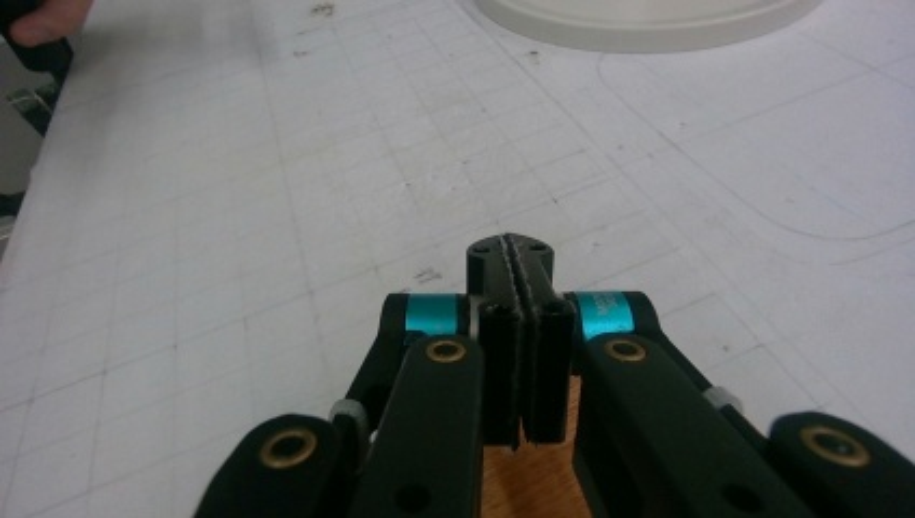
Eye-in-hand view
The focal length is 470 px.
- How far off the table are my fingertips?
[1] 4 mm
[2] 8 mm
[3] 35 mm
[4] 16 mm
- 3
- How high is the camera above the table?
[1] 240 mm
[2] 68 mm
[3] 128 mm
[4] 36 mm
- 3
